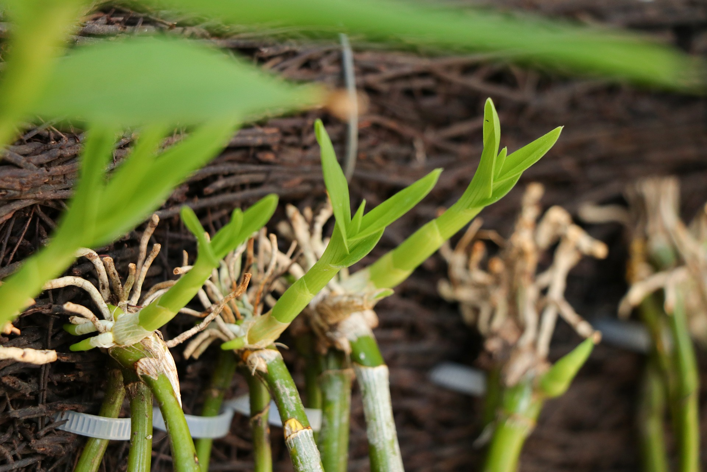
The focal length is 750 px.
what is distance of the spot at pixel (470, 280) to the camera Estimated at 328 millimeters.
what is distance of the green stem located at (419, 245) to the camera Estimated at 219 millimeters.
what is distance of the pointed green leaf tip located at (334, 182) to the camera Estimated at 178 millimeters.
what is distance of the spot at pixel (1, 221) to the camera Estimated at 199 millimeters.
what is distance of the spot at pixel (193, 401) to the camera Estimated at 252 millimeters.
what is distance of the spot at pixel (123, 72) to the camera Estimated at 97 millimeters.
